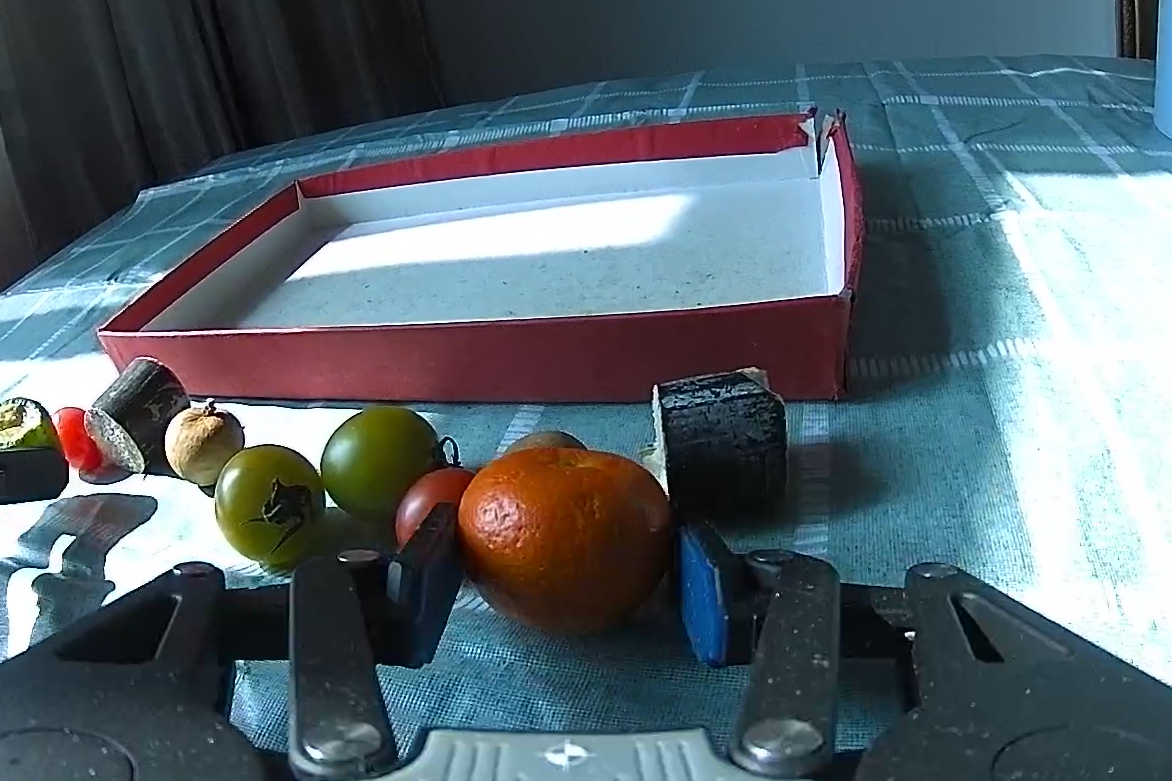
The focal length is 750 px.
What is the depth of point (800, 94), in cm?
52.3
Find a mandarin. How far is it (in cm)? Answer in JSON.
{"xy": [563, 530], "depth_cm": 12.2}
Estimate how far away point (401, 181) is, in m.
0.428
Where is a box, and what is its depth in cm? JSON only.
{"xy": [591, 264], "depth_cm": 32.8}
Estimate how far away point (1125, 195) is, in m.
0.288
